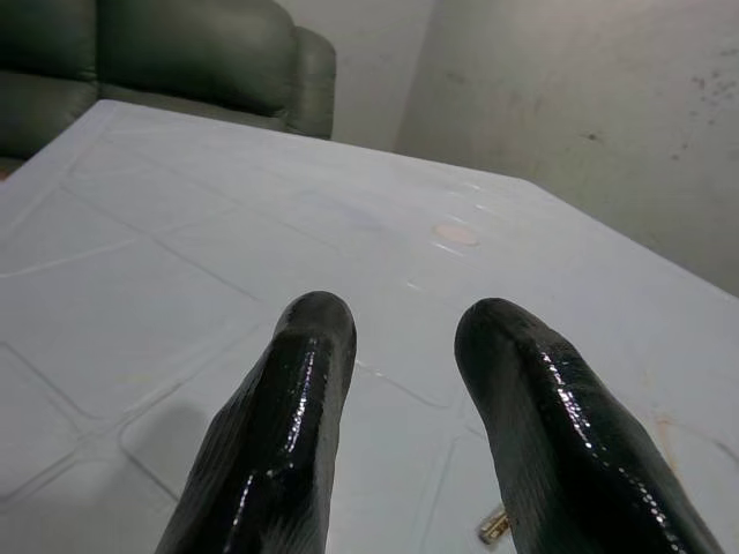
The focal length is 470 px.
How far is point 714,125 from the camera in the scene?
847 mm

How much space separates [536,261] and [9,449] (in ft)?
1.493

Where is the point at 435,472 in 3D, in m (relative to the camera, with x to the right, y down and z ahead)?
(0.025, 0.080, 0.194)

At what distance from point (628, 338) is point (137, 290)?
0.353 metres

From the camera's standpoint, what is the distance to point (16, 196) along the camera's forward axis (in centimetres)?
32.5

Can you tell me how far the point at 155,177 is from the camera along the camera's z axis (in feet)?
1.434

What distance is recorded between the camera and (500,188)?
31.77 inches

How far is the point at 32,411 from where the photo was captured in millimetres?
169

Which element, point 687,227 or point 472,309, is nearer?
point 472,309

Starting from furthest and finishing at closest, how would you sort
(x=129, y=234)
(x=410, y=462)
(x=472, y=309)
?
(x=129, y=234) → (x=410, y=462) → (x=472, y=309)

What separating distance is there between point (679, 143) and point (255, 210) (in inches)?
33.89

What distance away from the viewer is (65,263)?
0.863 feet

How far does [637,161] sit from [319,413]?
108.2cm

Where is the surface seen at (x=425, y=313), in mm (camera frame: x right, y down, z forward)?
(34, 23, 323)

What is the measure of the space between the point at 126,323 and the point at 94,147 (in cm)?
33.3

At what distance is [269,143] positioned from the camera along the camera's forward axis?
708 millimetres

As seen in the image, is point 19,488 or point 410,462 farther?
point 410,462

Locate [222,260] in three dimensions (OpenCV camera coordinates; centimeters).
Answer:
(-10.4, -1.4, 31.8)

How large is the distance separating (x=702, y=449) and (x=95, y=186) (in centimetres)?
46.0

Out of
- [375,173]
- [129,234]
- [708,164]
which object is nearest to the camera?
[129,234]

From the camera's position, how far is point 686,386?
1.053ft

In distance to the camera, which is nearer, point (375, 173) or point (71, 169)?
point (71, 169)

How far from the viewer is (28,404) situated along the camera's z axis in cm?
17.1
